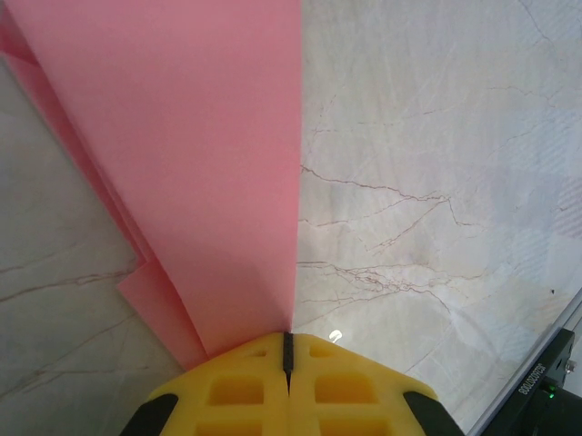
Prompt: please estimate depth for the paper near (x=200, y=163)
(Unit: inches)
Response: 2.6 inches

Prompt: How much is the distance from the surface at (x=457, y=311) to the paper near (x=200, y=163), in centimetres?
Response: 15.0 centimetres

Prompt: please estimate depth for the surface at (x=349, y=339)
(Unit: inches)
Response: 4.5 inches

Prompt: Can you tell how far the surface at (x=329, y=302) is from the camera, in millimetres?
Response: 104 millimetres

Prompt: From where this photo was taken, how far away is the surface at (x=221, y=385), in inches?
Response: 2.7 inches

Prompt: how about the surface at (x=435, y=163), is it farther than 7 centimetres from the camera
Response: yes

